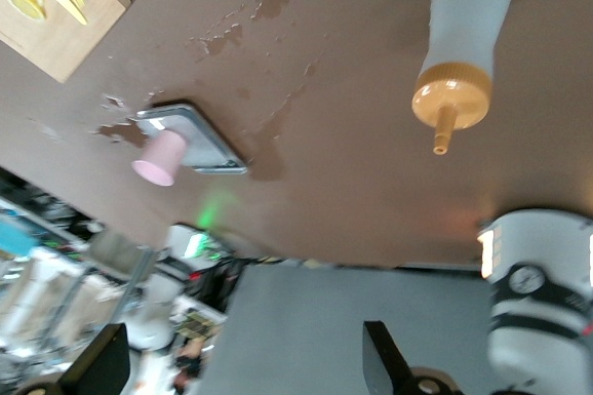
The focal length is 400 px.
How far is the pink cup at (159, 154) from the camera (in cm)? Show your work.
Physical size: about 9.7 cm
Endpoints: (150, 180), (169, 130)
Apparent size = sqrt((169 - 150)^2 + (180 - 130)^2) = 53 px
Distance from the camera = focal length * physical size / apparent size = 400 * 9.7 / 53 = 73.2 cm
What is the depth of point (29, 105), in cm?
96.7
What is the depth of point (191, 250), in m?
1.31
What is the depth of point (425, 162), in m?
0.62
